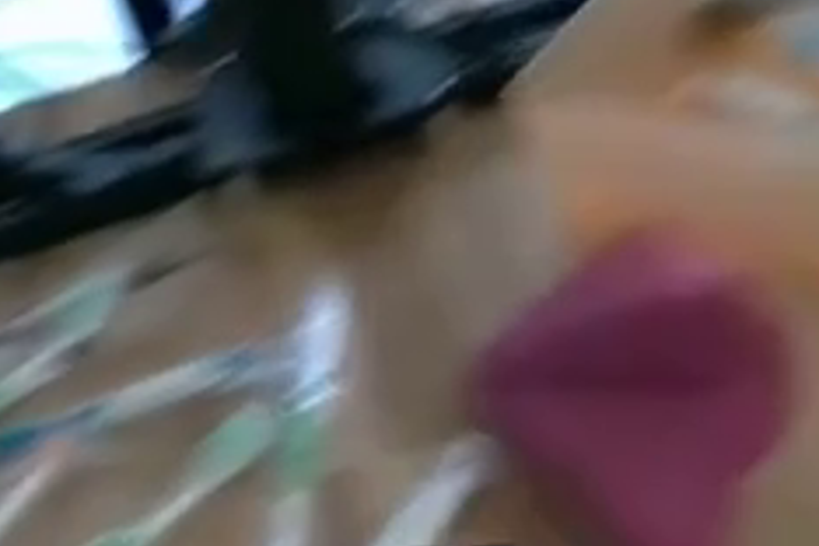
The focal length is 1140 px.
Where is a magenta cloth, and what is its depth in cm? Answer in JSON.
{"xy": [631, 379], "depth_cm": 38.6}
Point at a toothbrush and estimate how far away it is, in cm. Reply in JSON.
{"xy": [232, 446], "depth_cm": 43.1}
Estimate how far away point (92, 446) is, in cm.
45.4
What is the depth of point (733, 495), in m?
0.355
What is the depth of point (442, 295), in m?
0.471
